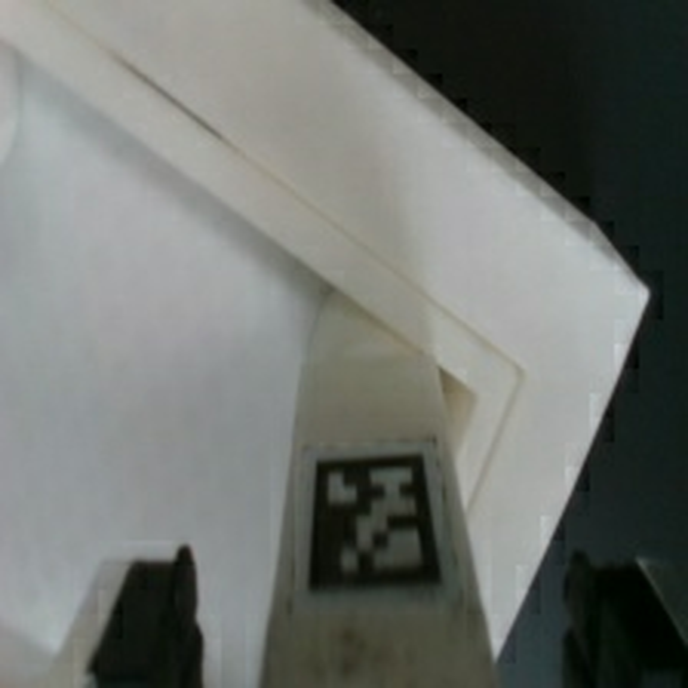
Q: With the spot at column 606, row 320 as zero, what's the depth of the spot at column 256, row 437? [centimeters]
A: 3.9 centimetres.
Q: What distance is the spot at column 16, row 446 from the camera at? [centimeters]
A: 14.8 centimetres.
Q: Would you say the spot at column 354, row 158 sits under 4.5 centimetres away from the camera?
A: Nope.
Q: How far away from the viewer does the spot at column 250, row 357 sit? [centimeters]
A: 13.9 centimetres.
Q: From the camera, how far is the spot at column 333, row 216? [centimeters]
A: 10.1 centimetres.
Q: I want to know how far the spot at column 204, row 179 is from the camera. [centimeters]
A: 10.0 centimetres.
